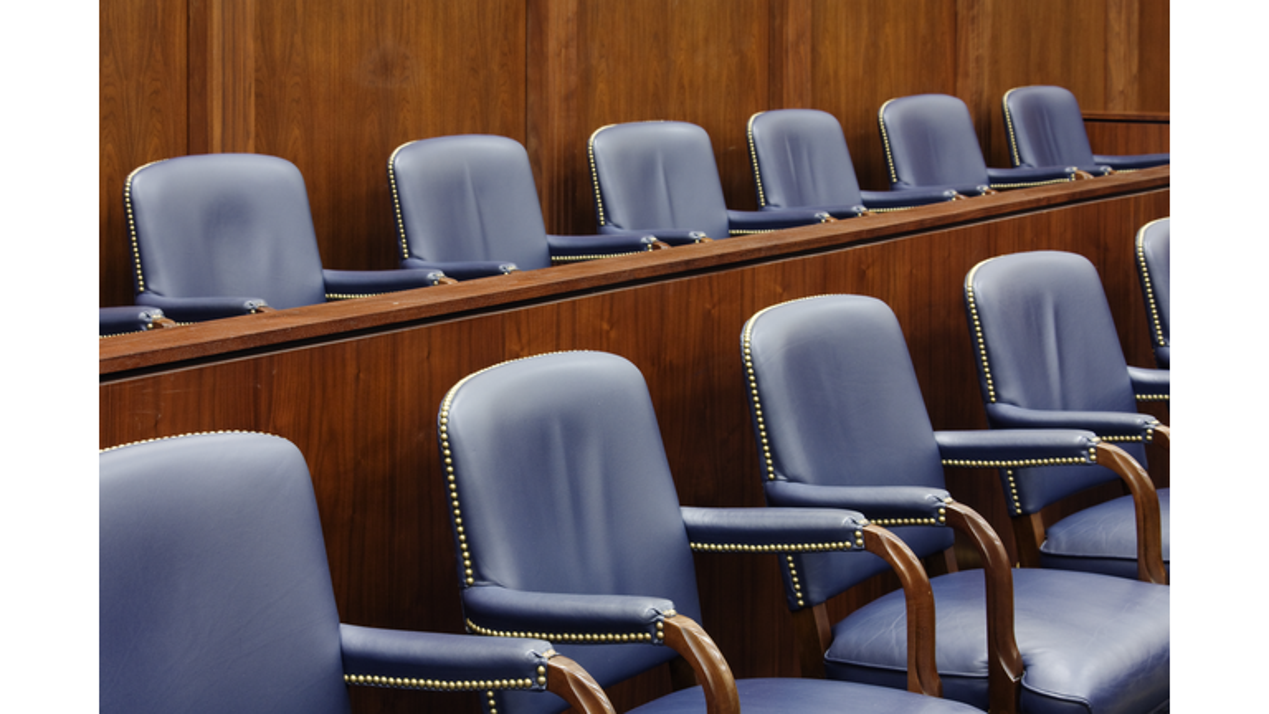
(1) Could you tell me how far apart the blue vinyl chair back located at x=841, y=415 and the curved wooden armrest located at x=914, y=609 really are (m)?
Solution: 0.59
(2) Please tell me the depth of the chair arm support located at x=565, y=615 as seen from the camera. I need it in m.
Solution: 3.38
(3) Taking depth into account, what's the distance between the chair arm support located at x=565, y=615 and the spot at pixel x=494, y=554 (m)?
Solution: 0.20
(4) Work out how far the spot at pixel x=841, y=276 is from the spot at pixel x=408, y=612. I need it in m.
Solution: 1.48
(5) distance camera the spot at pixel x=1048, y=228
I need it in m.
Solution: 5.51
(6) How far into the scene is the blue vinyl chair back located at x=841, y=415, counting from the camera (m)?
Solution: 4.21
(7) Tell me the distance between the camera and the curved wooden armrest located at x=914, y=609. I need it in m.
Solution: 3.74
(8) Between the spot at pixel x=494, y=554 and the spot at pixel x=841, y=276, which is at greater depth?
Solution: spot at pixel x=841, y=276
